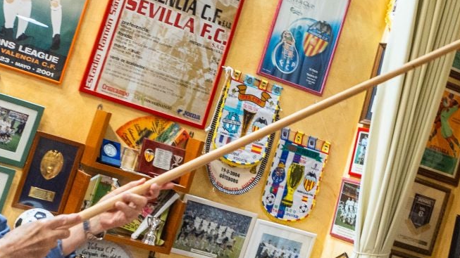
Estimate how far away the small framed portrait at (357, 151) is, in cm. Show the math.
Endpoints: (364, 125), (354, 177)
Physical size ≈ 28.1 cm
Size in the image = √((364 − 354)² + (177 − 125)²) = 53 px
Focal length ≈ 890 px
Distance = focal length × physical size / size in the image = 890 × 28.1 / 53 = 471.9 cm
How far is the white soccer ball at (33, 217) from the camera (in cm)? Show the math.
Endpoints: (14, 223), (52, 213)
Physical size ≈ 10.9 cm
Size in the image = √((52 − 14)² + (223 − 213)²) = 39 px
Distance = focal length × physical size / size in the image = 890 × 10.9 / 39 = 248.7 cm
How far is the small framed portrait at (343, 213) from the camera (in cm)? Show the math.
Endpoints: (353, 178), (341, 239)
Physical size ≈ 32.5 cm
Size in the image = √((353 − 341)² + (239 − 178)²) = 62 px
Distance = focal length × physical size / size in the image = 890 × 32.5 / 62 = 466.5 cm
